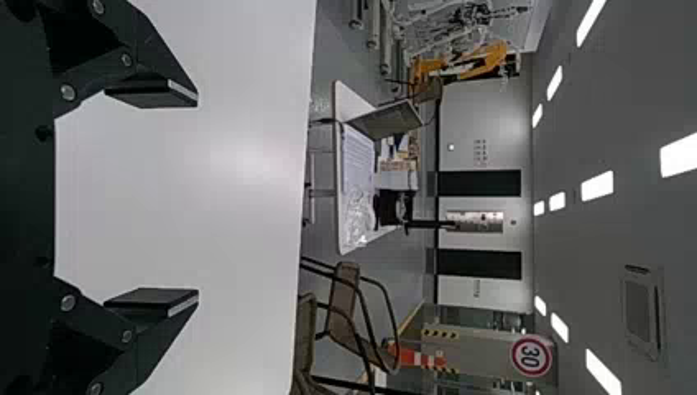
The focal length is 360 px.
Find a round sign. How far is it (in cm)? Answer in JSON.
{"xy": [531, 356], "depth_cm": 421.9}
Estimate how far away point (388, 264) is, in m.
5.667
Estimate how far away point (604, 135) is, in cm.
455.8
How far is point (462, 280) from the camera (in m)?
10.040
